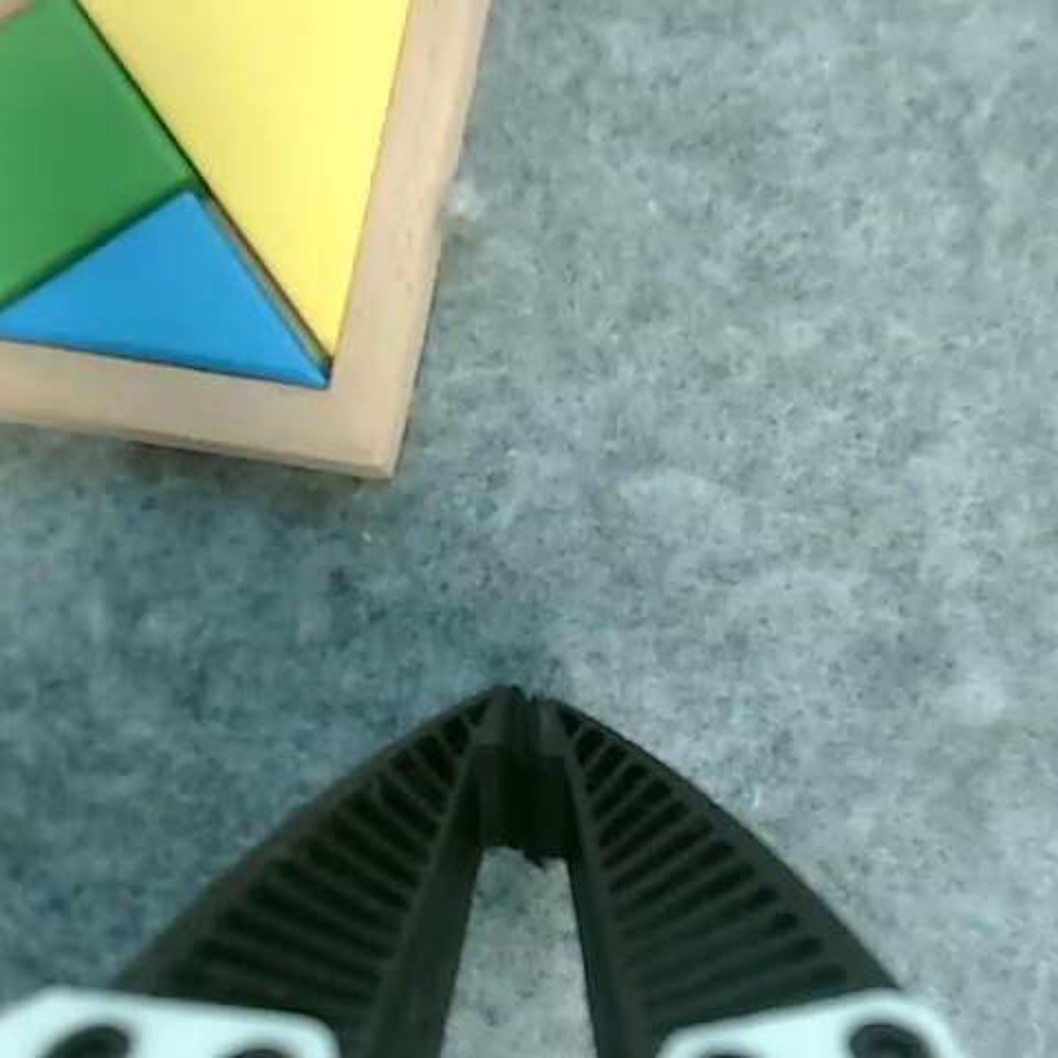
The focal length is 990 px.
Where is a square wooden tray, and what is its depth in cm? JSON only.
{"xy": [347, 428], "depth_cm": 13.0}
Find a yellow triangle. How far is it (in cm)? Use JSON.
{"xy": [272, 89], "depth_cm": 13.6}
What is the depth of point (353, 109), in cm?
13.7
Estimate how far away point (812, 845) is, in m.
0.129
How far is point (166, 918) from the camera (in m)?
0.127
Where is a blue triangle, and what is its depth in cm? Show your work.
Pixel: (164, 296)
Endpoints: (155, 360), (181, 195)
Size in the image = sqrt((181 - 155)**2 + (360 - 195)**2) = 167 px
Actual size ~ 2.3 cm
Depth = focal length * actual size / size in the image = 990 * 2.3 / 167 = 13.6 cm
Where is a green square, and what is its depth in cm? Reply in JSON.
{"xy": [23, 148], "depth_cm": 13.3}
